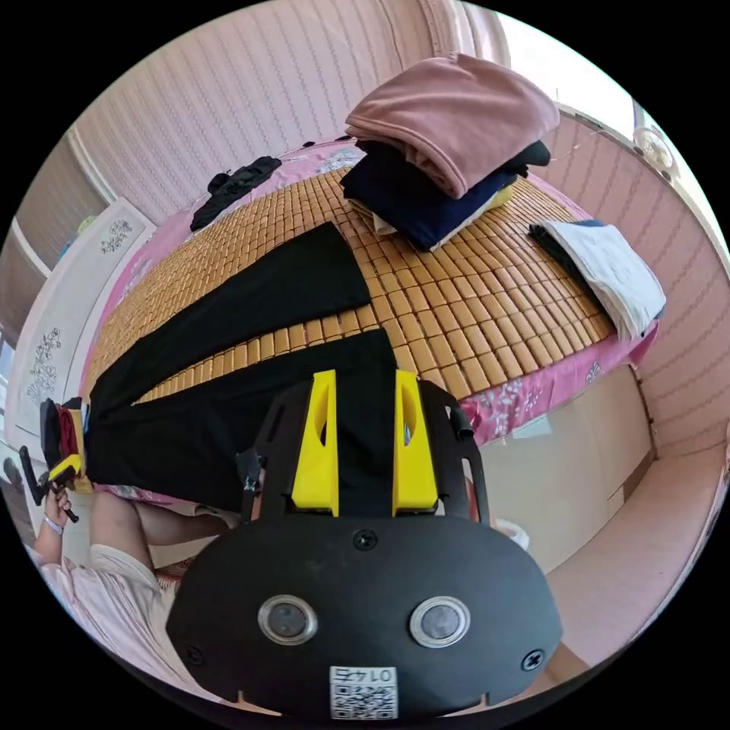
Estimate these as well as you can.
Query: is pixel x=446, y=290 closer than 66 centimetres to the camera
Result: yes
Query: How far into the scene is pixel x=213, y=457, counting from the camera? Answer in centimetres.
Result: 23.2 centimetres
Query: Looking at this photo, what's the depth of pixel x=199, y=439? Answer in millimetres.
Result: 243 millimetres
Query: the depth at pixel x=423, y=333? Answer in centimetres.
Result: 25.2 centimetres
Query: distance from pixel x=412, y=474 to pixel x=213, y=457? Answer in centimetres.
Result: 29.0 centimetres
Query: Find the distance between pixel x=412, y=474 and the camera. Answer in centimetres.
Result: 6.4 centimetres
